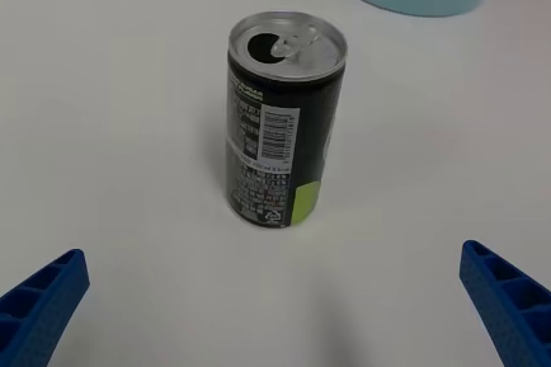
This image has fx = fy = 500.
**what length is the can at (283, 86)**
11.2 centimeters.

**Give me the range from the camera to the can at (283, 86).**
20.3 centimeters.

**Does the can at (283, 86) fit in 10 centimeters of space side to side? Return a boolean.**
True

